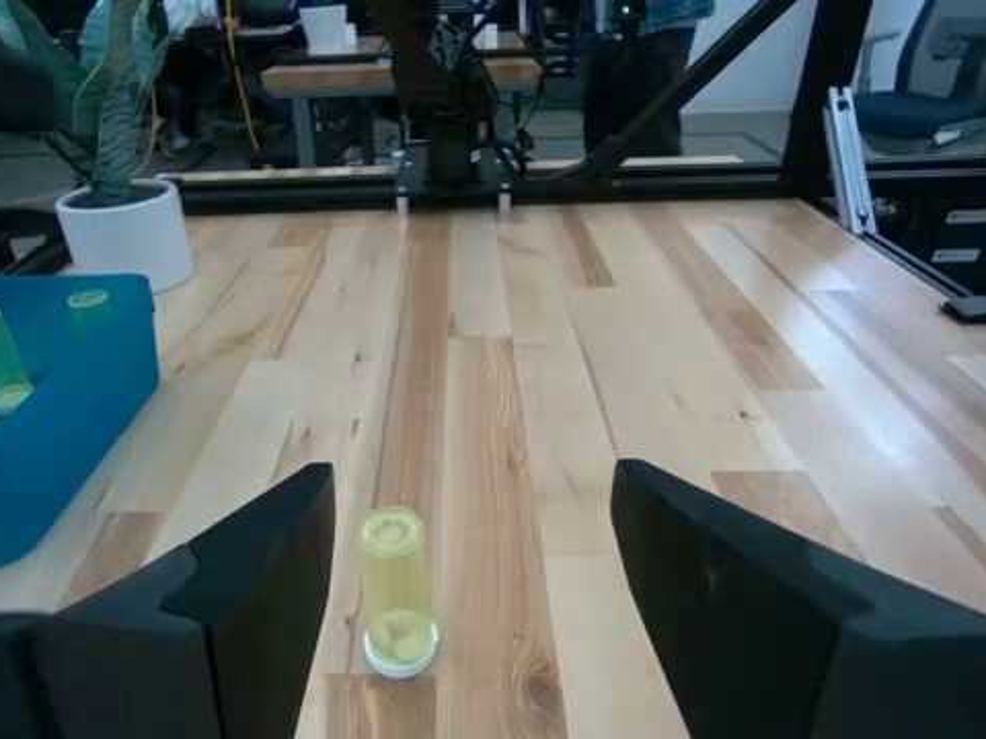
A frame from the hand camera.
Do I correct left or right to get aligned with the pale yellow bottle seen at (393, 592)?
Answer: left
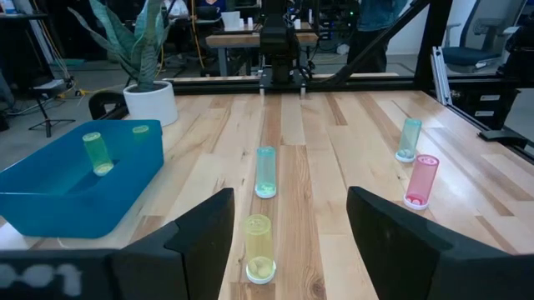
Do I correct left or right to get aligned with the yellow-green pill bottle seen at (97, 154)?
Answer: left
